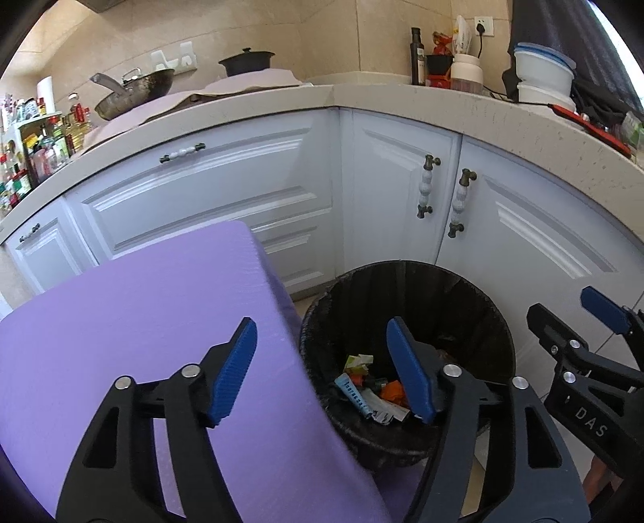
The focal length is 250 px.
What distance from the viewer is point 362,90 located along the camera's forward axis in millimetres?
425

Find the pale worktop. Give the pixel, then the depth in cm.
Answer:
(442, 105), 27.2 cm

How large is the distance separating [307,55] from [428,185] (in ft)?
3.075

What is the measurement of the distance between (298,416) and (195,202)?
596 millimetres

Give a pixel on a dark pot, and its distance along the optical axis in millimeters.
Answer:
[245,62], 586 millimeters

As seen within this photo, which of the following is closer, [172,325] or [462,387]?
[462,387]

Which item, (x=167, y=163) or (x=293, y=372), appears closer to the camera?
(x=293, y=372)

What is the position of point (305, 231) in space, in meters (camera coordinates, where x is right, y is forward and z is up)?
(-0.056, 0.778, 0.090)

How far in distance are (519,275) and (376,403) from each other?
28.3cm

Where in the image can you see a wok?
(136,93)

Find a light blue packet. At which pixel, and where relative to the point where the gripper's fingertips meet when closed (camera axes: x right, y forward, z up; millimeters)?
(354, 394), offset (47, 197, -164)

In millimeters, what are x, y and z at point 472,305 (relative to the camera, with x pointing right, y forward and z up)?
(216, 309, -66)

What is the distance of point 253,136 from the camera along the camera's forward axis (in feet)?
1.775

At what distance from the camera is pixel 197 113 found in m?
0.434

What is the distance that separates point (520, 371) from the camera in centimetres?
28.3

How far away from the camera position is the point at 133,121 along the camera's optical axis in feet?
1.384

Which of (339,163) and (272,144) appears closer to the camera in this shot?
(272,144)

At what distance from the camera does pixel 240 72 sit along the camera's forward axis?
60.5 centimetres

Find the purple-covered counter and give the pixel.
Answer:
(120,322)

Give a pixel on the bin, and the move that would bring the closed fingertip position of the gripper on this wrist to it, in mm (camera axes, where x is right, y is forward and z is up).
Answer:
(407, 290), offset (127, 228, -10)

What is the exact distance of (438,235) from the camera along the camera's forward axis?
0.416 meters

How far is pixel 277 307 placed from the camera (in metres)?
0.217

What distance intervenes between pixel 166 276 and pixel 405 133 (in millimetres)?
451
